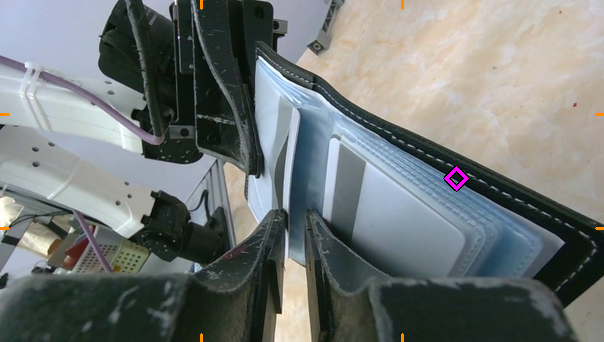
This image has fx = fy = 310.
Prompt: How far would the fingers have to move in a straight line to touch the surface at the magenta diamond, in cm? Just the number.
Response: 7.5

